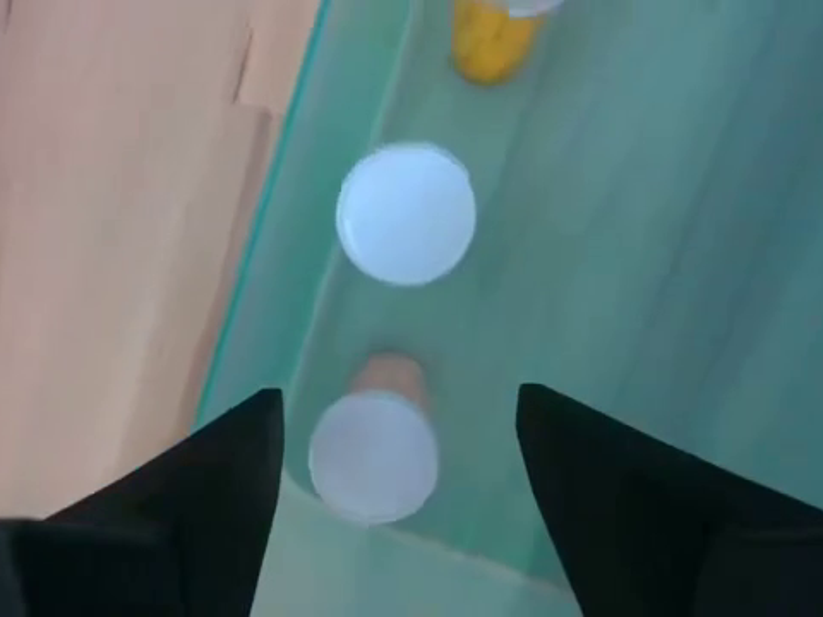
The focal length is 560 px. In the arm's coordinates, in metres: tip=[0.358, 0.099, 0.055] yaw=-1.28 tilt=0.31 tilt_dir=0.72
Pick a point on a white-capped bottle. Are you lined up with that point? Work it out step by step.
White-capped bottle: pixel (376, 455)
Spot straight below the gripper: (397, 411)
Error right in the image ≈ -0.004 m
Error up in the image ≈ -0.009 m
Image right, in the arm's axes = (cos(yaw), sin(yaw)) = (cos(-1.28), sin(-1.28)) = (0.287, -0.958)
Image up, in the arm's axes = (-sin(yaw), cos(yaw)) = (0.958, 0.287)
Move = error right × image right + error up × image up = -0.004 × (0.287, -0.958) + (-0.009) × (0.958, 0.287) = (-0.010, 0.001) m
Goal = tip + move = (0.358, 0.099) + (-0.010, 0.001) = (0.348, 0.100) m
Distance to move = √((-0.010)² + 0.001²) = 0.010 m
Lined up (within 0.02 m)? 0.010 < 0.02, so yes
